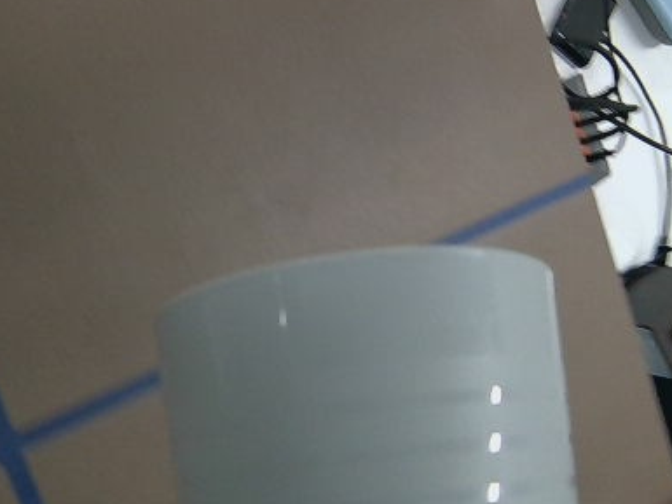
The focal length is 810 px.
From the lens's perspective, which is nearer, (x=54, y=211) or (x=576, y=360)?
(x=54, y=211)

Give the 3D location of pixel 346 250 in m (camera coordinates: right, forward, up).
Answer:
(0.006, 0.467, 0.001)

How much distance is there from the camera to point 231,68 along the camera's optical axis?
0.433 metres

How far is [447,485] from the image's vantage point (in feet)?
0.347

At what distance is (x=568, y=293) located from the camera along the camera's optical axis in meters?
0.546

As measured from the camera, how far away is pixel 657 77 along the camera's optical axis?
0.737m

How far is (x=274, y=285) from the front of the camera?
10.7cm

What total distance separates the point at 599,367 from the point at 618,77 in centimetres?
25.0

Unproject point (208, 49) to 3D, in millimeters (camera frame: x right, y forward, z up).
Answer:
(-68, 427, 109)

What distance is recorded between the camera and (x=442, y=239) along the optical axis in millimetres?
499

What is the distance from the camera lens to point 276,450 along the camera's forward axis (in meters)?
0.107

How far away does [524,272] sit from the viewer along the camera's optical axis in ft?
0.385

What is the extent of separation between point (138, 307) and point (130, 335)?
0.015 metres

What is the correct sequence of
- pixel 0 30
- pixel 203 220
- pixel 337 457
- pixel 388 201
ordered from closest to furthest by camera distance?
pixel 337 457
pixel 0 30
pixel 203 220
pixel 388 201

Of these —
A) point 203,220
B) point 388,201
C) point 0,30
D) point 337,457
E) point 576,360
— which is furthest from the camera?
point 576,360

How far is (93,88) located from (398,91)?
182mm

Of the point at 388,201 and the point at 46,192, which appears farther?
the point at 388,201

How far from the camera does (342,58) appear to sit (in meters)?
0.466

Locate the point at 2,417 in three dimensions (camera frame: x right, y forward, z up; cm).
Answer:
(-15.6, 38.0, -7.8)

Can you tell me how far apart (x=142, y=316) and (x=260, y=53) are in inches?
6.18

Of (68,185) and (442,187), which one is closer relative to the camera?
(68,185)

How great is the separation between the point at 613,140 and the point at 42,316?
47.5cm

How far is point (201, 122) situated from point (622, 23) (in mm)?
454
